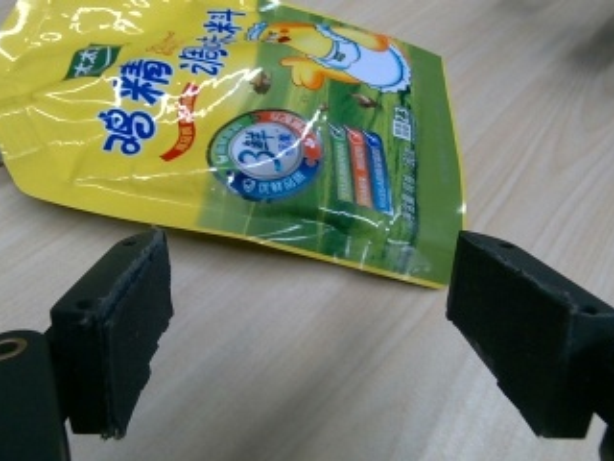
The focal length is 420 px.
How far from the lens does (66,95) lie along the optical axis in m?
0.154

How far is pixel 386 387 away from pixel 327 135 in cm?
9.1

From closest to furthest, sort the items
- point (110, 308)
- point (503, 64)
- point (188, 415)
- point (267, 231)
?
point (110, 308), point (188, 415), point (267, 231), point (503, 64)

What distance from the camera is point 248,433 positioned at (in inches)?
4.64

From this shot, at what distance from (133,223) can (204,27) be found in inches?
4.16

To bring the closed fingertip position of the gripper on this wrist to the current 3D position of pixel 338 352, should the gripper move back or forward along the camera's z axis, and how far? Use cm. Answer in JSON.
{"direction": "forward", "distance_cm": 2.4}

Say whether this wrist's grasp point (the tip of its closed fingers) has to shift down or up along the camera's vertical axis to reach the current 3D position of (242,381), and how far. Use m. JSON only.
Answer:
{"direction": "down", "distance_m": 0.039}

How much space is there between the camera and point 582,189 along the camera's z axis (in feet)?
0.660

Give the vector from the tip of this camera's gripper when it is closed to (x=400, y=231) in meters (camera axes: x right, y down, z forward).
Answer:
(0.031, -0.006, 0.036)

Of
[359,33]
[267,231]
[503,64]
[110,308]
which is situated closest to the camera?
[110,308]

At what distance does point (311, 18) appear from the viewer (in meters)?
0.210

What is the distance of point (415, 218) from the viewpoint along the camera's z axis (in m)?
0.153

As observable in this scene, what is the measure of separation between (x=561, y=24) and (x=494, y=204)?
184 millimetres

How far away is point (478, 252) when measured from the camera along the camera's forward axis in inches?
3.46

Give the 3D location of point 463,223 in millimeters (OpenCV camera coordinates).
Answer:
(58, -3, 161)

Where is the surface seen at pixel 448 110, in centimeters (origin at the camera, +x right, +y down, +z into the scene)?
(6.3, -5.4, 19.2)

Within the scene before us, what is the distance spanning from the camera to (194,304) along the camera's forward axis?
136 millimetres

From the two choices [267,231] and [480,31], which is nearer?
[267,231]

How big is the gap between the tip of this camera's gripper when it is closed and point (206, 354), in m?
0.048

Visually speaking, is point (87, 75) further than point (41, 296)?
Yes

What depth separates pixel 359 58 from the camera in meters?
0.190

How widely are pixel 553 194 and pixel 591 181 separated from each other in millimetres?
26

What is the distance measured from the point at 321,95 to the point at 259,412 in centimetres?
11.9

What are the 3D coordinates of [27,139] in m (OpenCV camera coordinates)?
(-0.101, -0.033, 0.141)

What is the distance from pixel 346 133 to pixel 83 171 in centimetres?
9.7

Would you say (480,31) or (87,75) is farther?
(480,31)

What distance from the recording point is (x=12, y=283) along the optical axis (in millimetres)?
127
